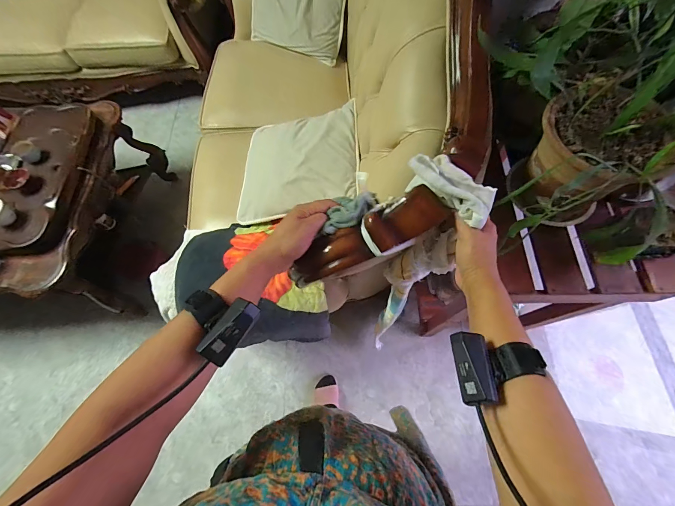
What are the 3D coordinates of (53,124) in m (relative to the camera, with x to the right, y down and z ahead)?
(-1.114, -0.504, 1.181)

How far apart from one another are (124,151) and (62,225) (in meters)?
0.65

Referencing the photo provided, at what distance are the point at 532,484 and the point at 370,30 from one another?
1.02 m

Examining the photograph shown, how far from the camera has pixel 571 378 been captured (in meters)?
1.26

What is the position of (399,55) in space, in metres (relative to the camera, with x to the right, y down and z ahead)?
(0.141, -0.448, 0.683)

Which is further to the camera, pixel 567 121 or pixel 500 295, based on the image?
pixel 567 121

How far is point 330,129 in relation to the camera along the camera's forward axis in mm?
1044

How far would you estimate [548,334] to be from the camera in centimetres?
130.8

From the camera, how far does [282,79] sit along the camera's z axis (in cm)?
134.2

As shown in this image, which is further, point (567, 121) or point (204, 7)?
point (204, 7)

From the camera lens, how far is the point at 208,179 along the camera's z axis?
1.18m

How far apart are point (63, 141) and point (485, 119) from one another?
1.46m

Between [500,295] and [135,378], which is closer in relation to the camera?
[135,378]

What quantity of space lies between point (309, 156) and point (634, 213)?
0.83 meters

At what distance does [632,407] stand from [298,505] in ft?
5.28

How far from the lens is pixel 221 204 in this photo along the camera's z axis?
3.692 feet

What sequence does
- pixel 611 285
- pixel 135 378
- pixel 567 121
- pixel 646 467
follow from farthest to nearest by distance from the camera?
pixel 646 467 > pixel 611 285 > pixel 567 121 > pixel 135 378

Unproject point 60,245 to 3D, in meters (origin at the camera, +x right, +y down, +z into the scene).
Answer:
(-0.955, -0.027, 1.040)

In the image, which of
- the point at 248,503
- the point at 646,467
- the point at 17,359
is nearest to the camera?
the point at 248,503

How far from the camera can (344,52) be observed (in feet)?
4.49

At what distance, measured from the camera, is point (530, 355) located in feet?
1.06

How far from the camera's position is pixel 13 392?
4.279 feet

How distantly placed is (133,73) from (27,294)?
56.87 inches
